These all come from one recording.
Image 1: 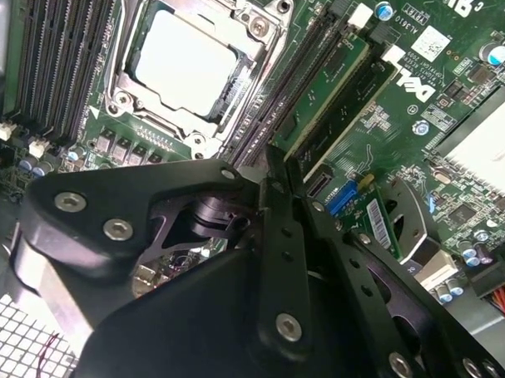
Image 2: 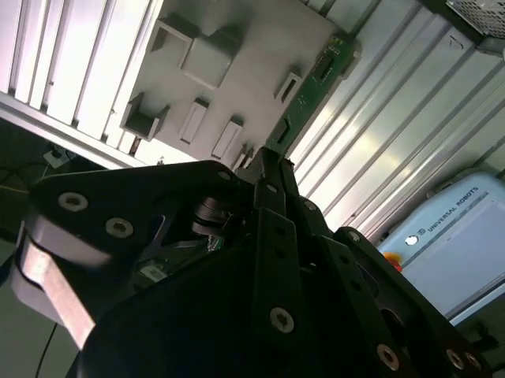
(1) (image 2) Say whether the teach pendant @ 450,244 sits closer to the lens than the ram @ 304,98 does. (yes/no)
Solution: no
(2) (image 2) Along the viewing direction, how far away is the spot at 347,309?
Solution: 75 millimetres
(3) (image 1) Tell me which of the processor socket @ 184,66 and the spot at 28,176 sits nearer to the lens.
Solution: the processor socket @ 184,66
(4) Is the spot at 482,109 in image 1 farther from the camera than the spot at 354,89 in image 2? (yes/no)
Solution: no
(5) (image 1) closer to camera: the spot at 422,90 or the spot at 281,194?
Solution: the spot at 281,194
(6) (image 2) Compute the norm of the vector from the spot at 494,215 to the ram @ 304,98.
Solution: 401 millimetres
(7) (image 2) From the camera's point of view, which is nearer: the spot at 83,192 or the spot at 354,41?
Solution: the spot at 83,192
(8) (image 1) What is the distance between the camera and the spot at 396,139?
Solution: 178 millimetres
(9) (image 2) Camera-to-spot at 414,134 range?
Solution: 391 millimetres
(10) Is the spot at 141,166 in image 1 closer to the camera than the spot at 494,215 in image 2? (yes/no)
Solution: yes
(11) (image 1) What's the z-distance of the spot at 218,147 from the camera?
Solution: 193 millimetres
